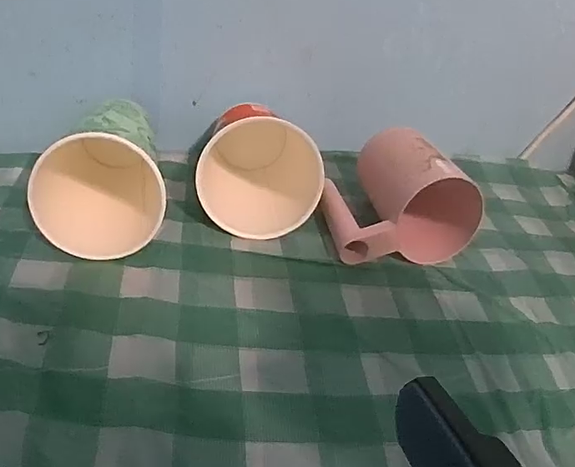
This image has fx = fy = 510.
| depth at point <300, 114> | 0.463 metres |
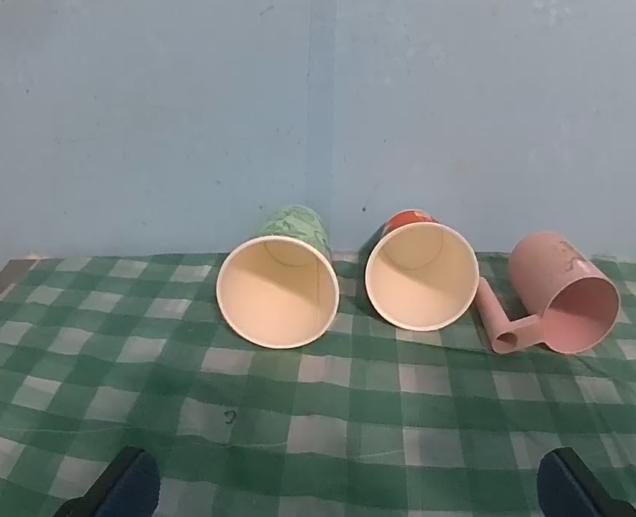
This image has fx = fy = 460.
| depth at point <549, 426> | 0.259 metres |
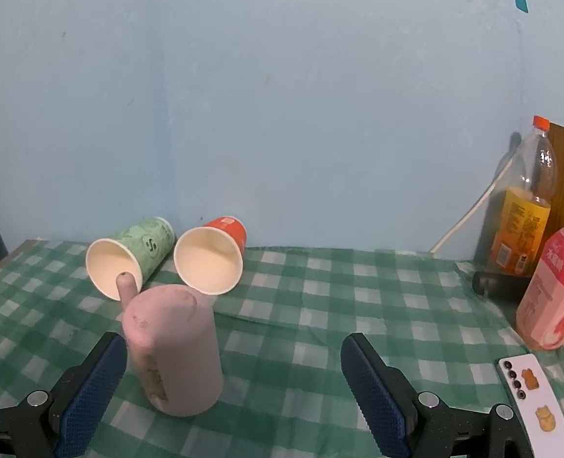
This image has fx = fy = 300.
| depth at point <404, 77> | 0.351 metres |
